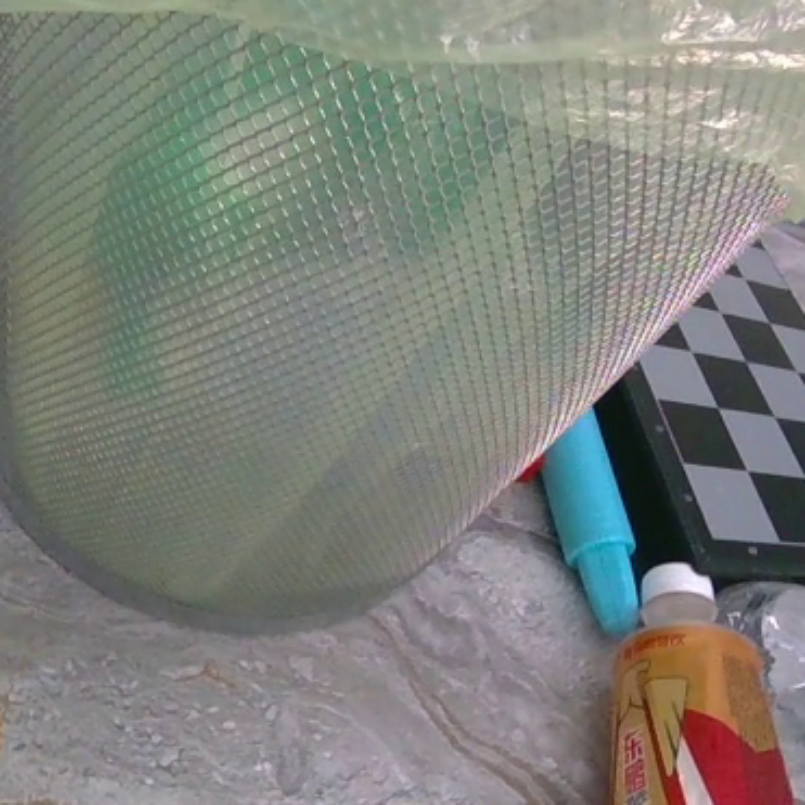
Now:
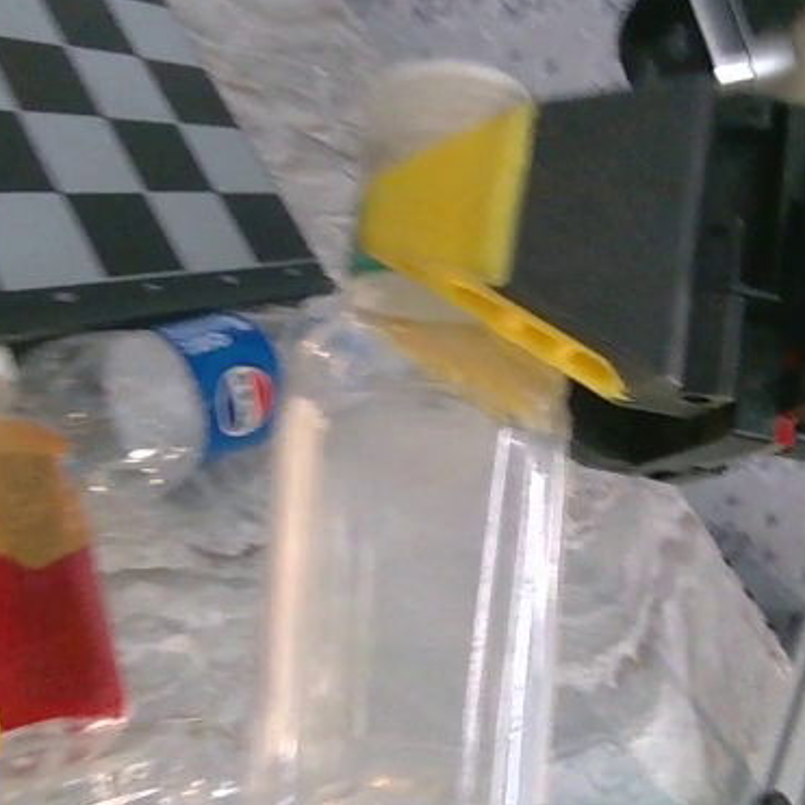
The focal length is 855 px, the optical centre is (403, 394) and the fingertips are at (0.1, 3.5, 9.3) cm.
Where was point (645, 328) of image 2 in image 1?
out of view
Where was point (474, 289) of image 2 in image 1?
out of view
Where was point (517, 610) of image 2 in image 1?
out of view
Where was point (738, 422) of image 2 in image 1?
out of view
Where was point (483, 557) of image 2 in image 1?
out of view
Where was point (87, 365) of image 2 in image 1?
[777, 607]
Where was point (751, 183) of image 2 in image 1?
out of view
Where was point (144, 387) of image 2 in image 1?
out of view
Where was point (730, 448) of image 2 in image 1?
out of view
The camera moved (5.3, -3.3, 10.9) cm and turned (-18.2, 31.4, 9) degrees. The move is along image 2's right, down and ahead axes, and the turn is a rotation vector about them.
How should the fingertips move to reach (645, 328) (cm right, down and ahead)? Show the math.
Same point in image 1: out of view, so can't triangulate
Estimated depth ≈ 14.9 cm
Right of the camera = (x - centre x) · depth / focal length = (645 - 403) · 14.9 / 855 = 4.2 cm
Down from the camera = (y - centre y) · depth / focal length = (328 - 394) · 14.9 / 855 = -1.2 cm
Offset = (right, down, depth) - fingertips = (4.2, -1.2, 14.9) - (0.1, 3.5, 9.3) = (4.1, -4.7, 5.6) cm
Is that point where the fingertips would close? no
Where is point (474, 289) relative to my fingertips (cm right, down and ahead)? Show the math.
Same point in image 1: out of view, so can't triangulate
Estimated depth ≈ 15.5 cm
Right of the camera = (x - centre x) · depth / focal length = (474 - 403) · 15.5 / 855 = 1.3 cm
Down from the camera = (y - centre y) · depth / focal length = (289 - 394) · 15.5 / 855 = -1.9 cm
Offset = (right, down, depth) - fingertips = (1.3, -1.9, 15.5) - (0.1, 3.5, 9.3) = (1.2, -5.4, 6.2) cm
Is that point where the fingertips would close? no
